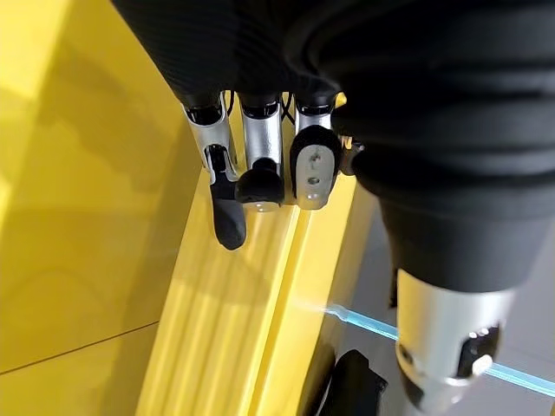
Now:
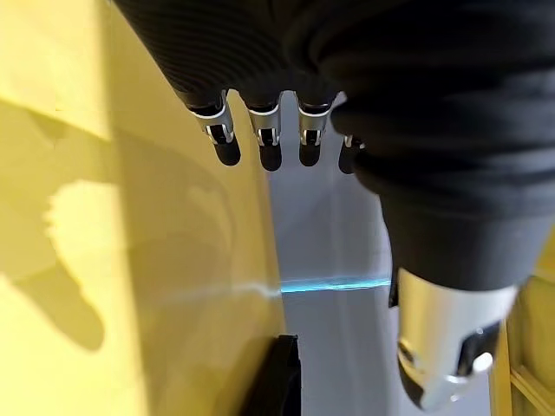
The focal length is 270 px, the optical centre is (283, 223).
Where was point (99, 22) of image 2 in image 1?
hidden
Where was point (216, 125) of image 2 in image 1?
on the gripper
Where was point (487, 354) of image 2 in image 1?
on the gripper
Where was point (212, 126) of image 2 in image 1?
on the gripper
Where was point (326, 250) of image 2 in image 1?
[379, 283]
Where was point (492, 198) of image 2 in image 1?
on the gripper
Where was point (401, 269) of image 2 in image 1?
on the gripper
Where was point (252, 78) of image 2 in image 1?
on the gripper
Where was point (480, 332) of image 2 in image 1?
on the gripper
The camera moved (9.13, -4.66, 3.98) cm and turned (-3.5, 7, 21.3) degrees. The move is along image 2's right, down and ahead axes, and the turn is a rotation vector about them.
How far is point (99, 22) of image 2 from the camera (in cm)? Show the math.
Same point in image 1: hidden, so can't triangulate
Depth by eye ≈ 14.7 cm
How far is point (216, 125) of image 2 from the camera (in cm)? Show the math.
Same point in image 1: it moves with the camera, so can't triangulate
Depth by eye ≈ 13.9 cm
